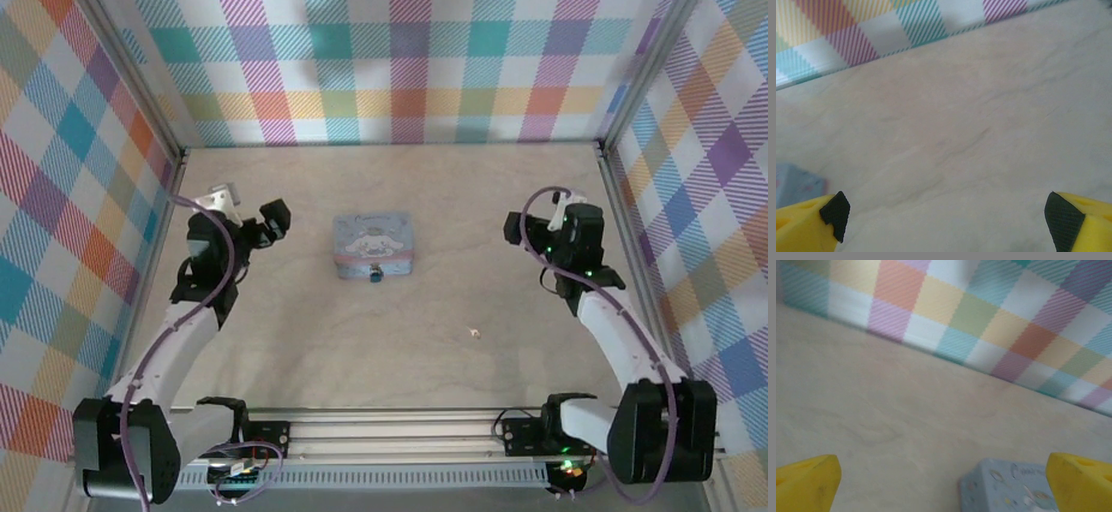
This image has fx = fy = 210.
<question>How far apart are the jaw tips and the tin @ (797,184), in centimetres? Return JSON.</question>
<answer>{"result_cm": 28.2}</answer>
